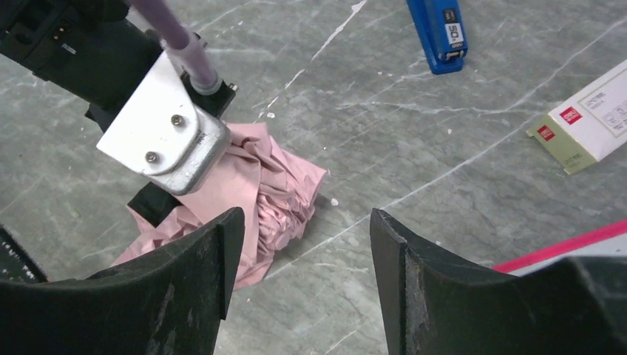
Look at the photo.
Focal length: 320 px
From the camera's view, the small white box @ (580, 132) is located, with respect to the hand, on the right.
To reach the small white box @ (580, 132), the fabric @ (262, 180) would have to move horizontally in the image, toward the right.
